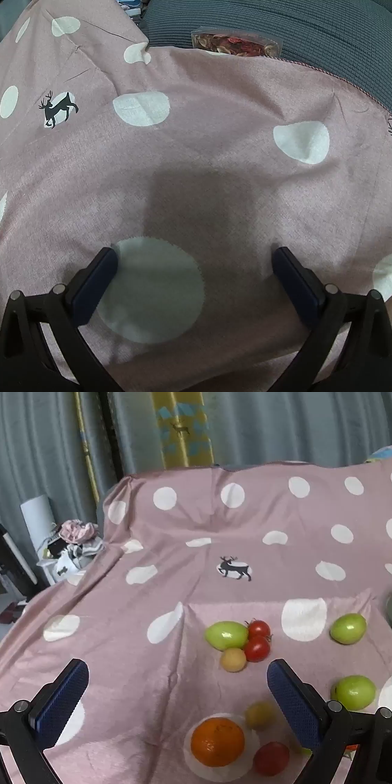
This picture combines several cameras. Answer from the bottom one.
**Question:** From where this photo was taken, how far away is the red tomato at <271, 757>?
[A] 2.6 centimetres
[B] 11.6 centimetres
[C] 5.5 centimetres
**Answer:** B

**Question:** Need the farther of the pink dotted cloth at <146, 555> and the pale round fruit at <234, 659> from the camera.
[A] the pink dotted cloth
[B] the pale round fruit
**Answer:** A

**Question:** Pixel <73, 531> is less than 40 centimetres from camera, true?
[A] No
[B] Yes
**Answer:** A

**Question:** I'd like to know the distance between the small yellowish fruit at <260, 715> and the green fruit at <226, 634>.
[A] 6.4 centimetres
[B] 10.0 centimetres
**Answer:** B

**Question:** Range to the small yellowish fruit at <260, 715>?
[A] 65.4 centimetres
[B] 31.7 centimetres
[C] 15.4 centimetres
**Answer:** C

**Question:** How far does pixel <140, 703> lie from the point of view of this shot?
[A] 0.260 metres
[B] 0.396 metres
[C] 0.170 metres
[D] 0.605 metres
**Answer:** C

